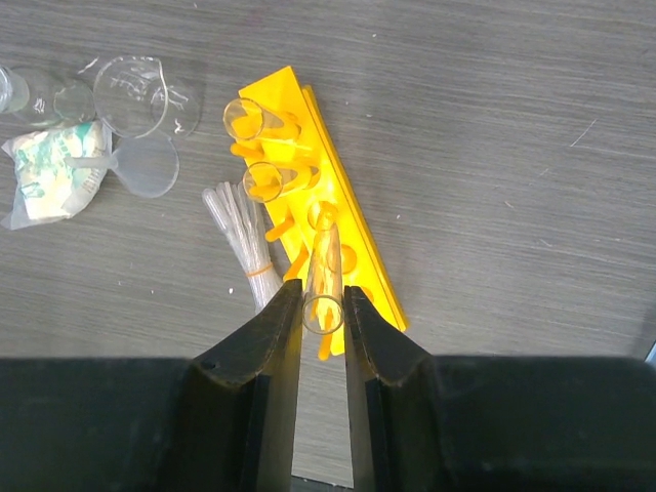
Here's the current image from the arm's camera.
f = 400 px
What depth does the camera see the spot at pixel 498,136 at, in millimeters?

The camera is 337 mm from the spot at pixel 498,136.

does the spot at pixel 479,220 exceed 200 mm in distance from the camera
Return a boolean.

True

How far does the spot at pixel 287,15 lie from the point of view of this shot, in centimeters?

Estimated at 33.3 cm.

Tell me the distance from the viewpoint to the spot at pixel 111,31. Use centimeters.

Depth: 34.8 cm.

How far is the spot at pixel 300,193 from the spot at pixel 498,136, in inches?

roughly 7.1 in

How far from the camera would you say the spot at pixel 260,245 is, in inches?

Looks like 14.2 in.

